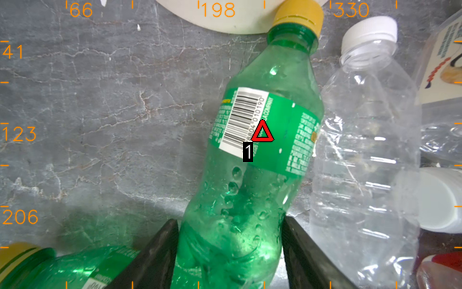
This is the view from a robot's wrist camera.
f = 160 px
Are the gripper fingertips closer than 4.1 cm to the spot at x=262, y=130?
no
